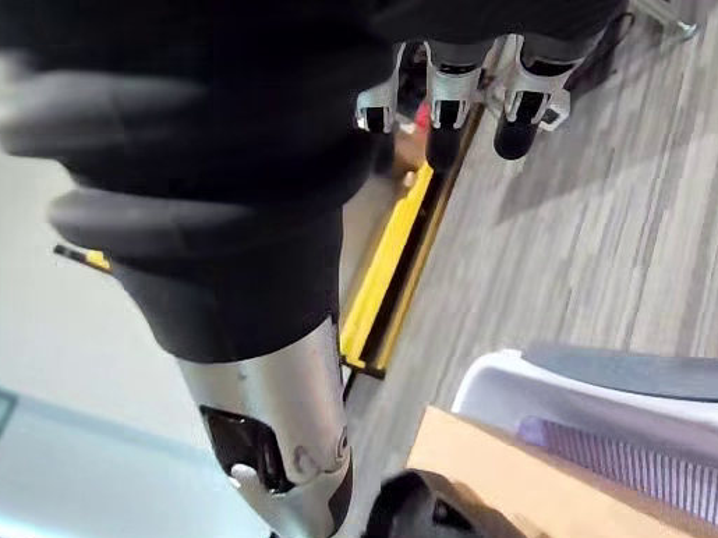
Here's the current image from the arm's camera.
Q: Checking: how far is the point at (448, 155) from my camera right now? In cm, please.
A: 19.0 cm or so.
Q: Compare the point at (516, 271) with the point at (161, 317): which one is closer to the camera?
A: The point at (161, 317), I think.
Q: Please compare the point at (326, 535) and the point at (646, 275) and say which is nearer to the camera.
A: The point at (326, 535) sits closer.
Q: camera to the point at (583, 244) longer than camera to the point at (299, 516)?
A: Yes
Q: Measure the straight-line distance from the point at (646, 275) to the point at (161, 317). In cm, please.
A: About 107.0 cm.
